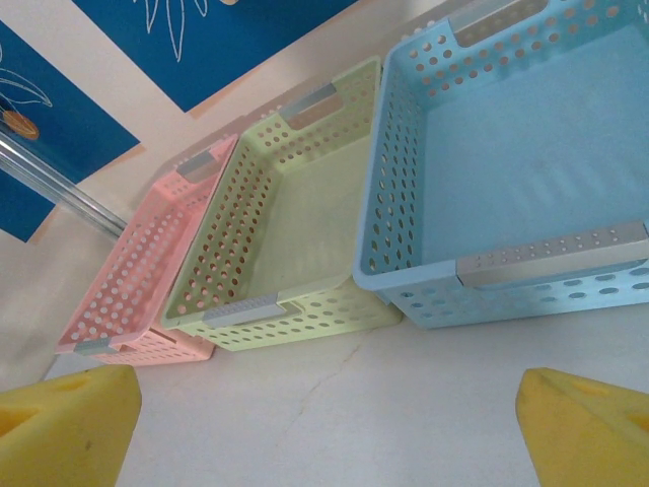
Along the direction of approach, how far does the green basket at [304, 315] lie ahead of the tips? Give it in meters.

0.178 meters.

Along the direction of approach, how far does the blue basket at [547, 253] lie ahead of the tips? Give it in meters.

0.092 meters.

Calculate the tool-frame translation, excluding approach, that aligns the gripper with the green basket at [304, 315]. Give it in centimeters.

Left: 1.7 centimeters and down: 11.3 centimeters.

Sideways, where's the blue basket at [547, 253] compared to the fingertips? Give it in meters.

Right: 0.101 meters.

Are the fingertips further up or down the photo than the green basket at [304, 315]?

Down.

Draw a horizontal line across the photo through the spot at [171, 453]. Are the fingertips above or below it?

Above.

